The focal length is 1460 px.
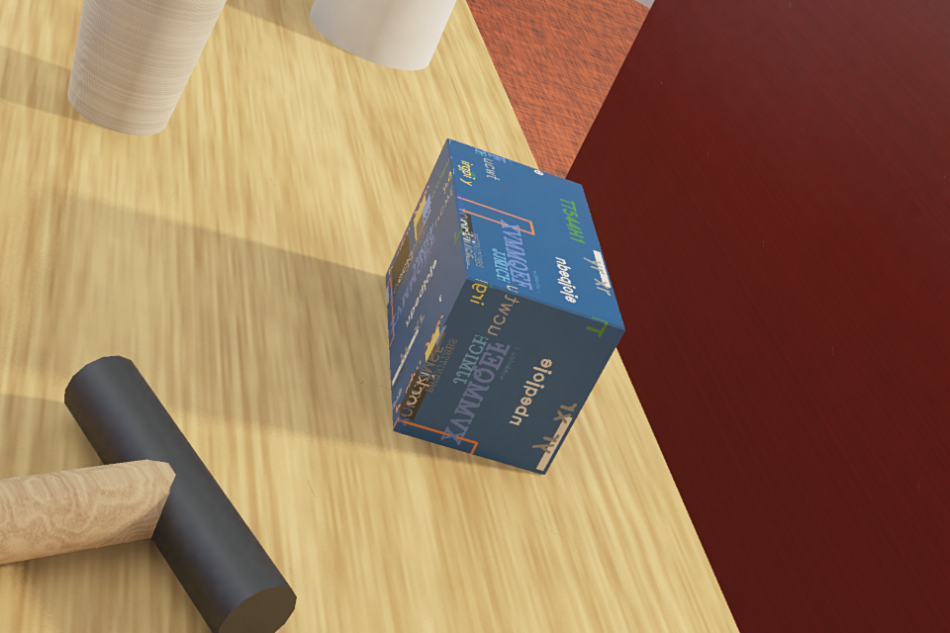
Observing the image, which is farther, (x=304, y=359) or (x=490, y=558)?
(x=304, y=359)

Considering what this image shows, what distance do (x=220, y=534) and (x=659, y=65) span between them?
1.198 m

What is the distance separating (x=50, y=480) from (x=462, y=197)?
0.221 m

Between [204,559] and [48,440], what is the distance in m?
0.083

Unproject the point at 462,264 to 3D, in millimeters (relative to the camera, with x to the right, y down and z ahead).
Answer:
(-5, -19, 546)

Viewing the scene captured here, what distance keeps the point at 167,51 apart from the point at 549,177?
18.2 centimetres

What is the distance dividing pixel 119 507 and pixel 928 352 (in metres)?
0.743

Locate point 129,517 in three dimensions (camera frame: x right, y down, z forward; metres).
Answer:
(-0.105, 0.061, 0.444)

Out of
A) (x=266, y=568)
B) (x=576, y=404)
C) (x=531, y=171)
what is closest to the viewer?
(x=266, y=568)

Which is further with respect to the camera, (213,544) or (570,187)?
(570,187)

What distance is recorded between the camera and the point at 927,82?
1121mm

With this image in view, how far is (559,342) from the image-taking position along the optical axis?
55.4cm

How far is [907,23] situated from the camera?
45.81 inches

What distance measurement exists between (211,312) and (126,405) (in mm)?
116

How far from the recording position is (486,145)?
0.846 metres

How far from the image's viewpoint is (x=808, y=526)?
3.694ft

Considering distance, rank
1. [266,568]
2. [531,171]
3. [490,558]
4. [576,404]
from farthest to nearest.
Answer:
[531,171] > [576,404] > [490,558] > [266,568]

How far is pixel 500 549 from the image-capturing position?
53.7cm

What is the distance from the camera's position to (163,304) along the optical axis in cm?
57.9

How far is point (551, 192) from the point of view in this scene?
0.631 meters

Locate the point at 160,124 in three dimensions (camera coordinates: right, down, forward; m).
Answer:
(-0.149, -0.091, 0.692)

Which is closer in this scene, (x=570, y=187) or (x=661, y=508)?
(x=661, y=508)

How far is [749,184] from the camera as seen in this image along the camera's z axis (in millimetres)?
1330
